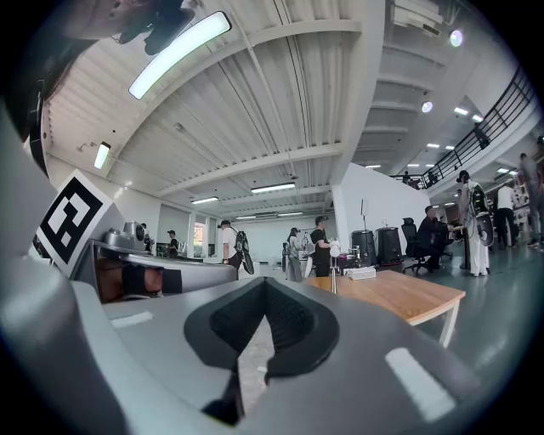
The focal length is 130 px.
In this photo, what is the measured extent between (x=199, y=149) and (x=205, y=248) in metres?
4.459

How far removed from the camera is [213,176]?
3029 millimetres

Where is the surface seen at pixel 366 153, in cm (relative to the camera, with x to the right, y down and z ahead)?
(649.6, -408.5, 680.8)

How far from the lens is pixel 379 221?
3.422m

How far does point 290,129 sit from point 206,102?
139.6cm

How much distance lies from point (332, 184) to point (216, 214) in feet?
16.969

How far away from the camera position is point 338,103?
54.91 inches

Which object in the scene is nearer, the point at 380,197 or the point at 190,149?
the point at 190,149

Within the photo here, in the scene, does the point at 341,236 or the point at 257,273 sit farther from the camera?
the point at 257,273

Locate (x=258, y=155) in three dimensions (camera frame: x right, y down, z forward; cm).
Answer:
(-21.4, -130.3, 263.6)

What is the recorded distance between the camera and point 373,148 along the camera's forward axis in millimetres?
6484

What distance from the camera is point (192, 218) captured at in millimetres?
5217

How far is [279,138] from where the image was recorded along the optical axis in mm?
2199

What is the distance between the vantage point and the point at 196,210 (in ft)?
17.791

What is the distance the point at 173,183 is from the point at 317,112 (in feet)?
14.146

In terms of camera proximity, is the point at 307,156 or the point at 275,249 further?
the point at 275,249

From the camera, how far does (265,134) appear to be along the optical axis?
2089 millimetres
